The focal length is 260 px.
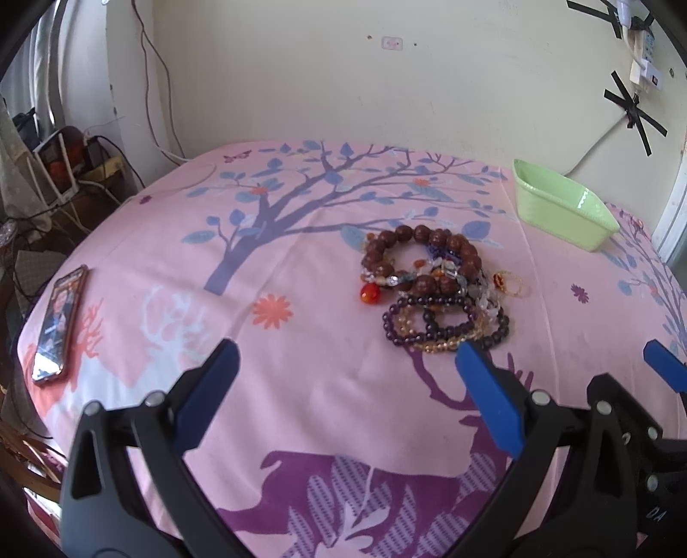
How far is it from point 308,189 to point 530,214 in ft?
0.970

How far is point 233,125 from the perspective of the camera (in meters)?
0.485

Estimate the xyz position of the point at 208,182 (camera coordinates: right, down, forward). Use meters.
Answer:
(-0.223, -0.145, 0.370)

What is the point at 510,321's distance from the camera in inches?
7.10

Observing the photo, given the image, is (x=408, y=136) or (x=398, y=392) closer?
(x=398, y=392)

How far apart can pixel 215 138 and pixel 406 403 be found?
64.1 cm

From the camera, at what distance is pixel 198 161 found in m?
0.459

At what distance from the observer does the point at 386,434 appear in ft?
0.423

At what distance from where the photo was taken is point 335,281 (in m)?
0.215

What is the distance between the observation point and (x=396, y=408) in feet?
0.459

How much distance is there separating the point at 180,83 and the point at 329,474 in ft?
2.434

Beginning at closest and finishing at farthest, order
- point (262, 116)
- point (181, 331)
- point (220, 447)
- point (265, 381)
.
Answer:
point (220, 447) → point (265, 381) → point (181, 331) → point (262, 116)

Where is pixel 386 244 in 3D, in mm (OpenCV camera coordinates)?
(36, -25, 235)

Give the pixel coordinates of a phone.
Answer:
[58, 320]

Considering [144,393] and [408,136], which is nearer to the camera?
[144,393]

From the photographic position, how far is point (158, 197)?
347 mm

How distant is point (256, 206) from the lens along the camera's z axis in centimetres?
30.3

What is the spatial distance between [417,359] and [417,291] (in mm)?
49
